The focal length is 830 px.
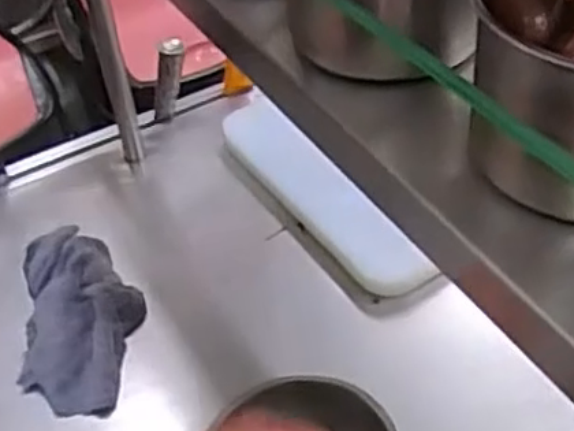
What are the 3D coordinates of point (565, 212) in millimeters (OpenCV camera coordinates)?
(118, -1, 344)

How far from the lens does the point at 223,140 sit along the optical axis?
103.8 cm

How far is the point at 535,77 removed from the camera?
12.39 inches

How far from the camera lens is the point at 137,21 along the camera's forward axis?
1.604 metres

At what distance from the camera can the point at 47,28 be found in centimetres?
173.2

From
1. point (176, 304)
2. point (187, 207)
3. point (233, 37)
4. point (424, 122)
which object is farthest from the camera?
point (187, 207)

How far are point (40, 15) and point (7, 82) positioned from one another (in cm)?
23.6

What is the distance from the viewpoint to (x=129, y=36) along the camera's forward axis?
5.290ft

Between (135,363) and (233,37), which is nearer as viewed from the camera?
(233,37)

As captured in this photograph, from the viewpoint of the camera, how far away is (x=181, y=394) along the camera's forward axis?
815 mm

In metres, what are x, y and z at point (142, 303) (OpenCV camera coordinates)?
(-0.146, 0.089, 0.864)

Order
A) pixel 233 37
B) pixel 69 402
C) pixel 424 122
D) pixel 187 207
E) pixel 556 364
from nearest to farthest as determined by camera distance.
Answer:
pixel 556 364
pixel 424 122
pixel 233 37
pixel 69 402
pixel 187 207

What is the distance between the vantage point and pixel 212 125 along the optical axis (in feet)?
3.505

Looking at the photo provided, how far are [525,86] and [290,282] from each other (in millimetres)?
583

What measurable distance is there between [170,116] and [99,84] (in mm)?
698

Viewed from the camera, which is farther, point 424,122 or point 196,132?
point 196,132

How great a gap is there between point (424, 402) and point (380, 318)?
10.5cm

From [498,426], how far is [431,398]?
68mm

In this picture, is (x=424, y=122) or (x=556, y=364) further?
(x=424, y=122)

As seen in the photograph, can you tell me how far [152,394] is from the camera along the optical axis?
0.811 m

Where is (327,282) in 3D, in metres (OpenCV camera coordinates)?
(0.043, 0.071, 0.878)

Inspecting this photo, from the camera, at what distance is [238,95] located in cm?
111.2

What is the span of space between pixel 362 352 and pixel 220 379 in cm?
14.2
